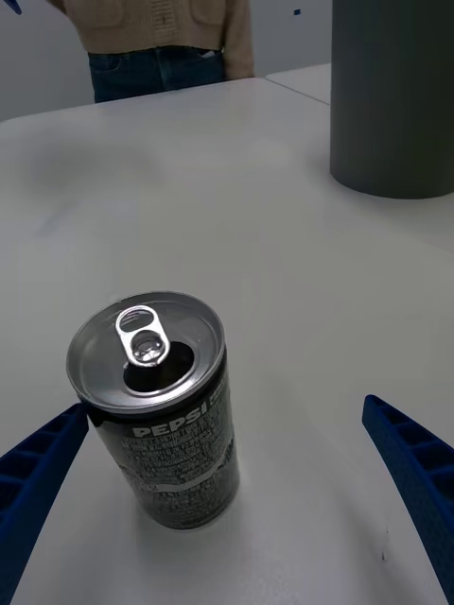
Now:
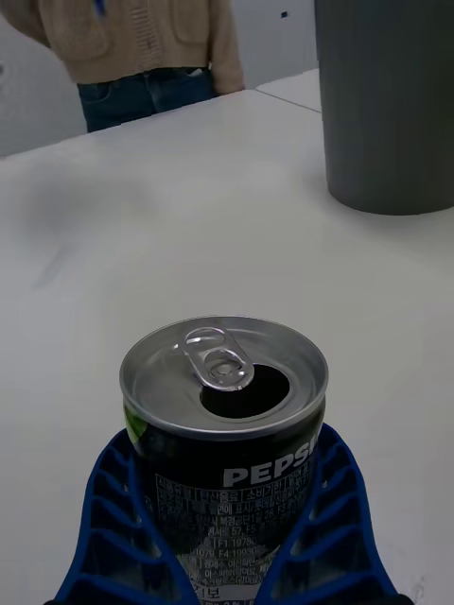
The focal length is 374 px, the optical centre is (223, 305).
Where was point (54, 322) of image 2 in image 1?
[55, 270]
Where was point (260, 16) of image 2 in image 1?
[274, 10]
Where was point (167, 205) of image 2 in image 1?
[173, 174]
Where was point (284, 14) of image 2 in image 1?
[297, 12]
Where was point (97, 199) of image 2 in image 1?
[103, 163]
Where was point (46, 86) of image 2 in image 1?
[53, 57]
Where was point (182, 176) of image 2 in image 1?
[188, 149]
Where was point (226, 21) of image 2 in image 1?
[242, 6]
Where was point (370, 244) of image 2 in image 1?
[370, 223]
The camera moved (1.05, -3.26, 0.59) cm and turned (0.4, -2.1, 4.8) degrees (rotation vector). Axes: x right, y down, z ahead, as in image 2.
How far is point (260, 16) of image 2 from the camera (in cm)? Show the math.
Match in image 1: (274, 10)
Lens distortion: too large to triangulate
Depth ≈ 161.6 cm
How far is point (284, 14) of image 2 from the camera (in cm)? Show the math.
Match in image 1: (297, 12)
Lens distortion: too large to triangulate
Depth ≈ 164.3 cm
